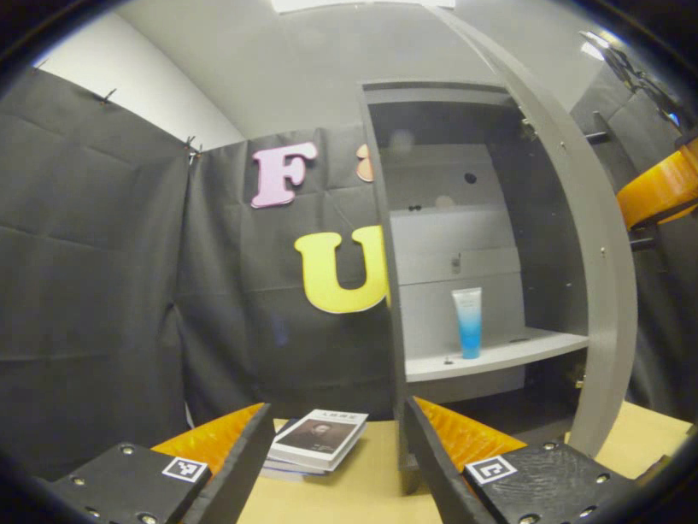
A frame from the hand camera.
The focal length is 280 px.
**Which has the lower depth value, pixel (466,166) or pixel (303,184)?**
pixel (466,166)

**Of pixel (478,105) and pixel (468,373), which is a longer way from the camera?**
pixel (478,105)

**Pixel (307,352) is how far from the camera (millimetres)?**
933 millimetres

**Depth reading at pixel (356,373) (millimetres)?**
892 millimetres

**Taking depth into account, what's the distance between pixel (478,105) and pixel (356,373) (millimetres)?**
998 millimetres

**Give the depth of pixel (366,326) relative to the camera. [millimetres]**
929 millimetres

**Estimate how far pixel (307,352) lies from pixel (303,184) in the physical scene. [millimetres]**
784 millimetres

